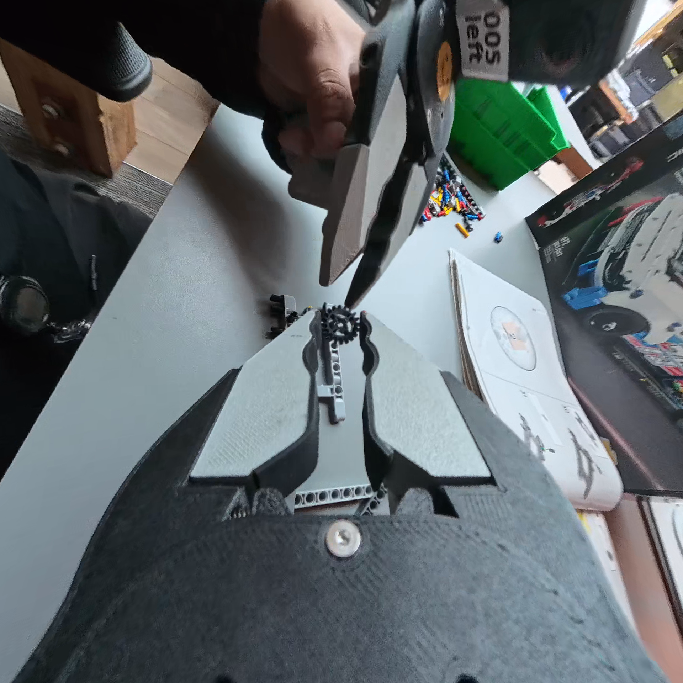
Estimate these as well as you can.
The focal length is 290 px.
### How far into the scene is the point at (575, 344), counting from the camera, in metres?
Around 0.391 metres

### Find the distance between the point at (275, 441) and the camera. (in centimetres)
Around 7.1 centimetres

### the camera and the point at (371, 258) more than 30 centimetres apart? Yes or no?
No

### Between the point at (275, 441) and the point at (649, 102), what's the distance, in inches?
Around 192.0 inches

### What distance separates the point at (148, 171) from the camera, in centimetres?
Around 94.2 centimetres

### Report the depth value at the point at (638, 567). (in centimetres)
Around 31.1 centimetres

